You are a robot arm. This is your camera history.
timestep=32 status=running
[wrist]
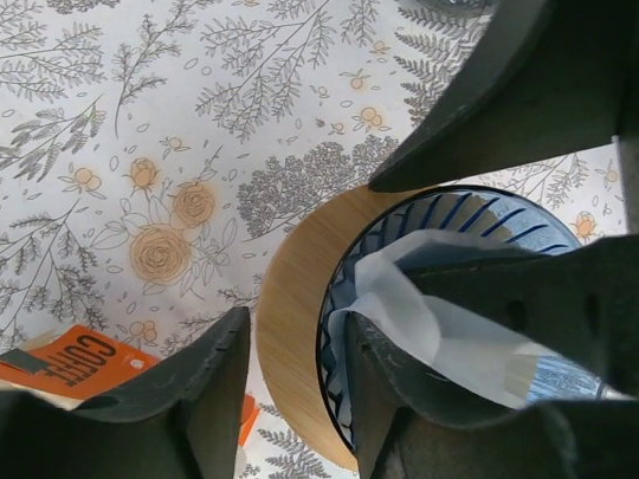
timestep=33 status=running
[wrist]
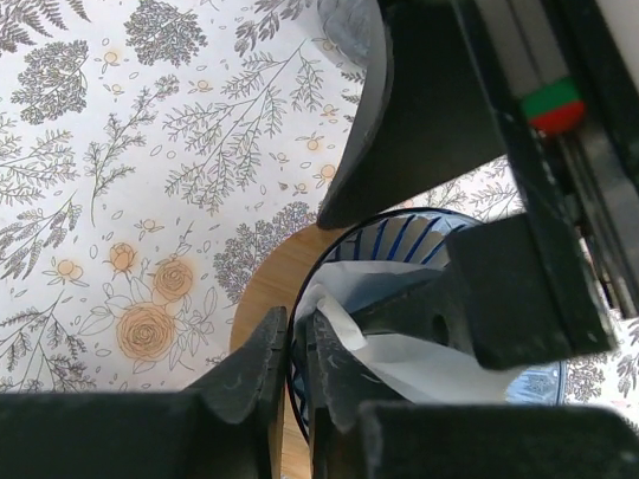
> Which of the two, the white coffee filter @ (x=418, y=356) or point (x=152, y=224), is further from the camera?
point (x=152, y=224)
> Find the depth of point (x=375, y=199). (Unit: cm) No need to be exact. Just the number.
17
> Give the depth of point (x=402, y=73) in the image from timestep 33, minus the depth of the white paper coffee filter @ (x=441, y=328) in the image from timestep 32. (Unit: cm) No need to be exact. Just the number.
-3
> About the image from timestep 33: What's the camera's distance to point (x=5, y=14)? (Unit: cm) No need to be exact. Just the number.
34
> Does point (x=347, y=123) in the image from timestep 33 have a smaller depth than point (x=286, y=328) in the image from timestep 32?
no
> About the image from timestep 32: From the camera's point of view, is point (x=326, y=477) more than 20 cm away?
yes
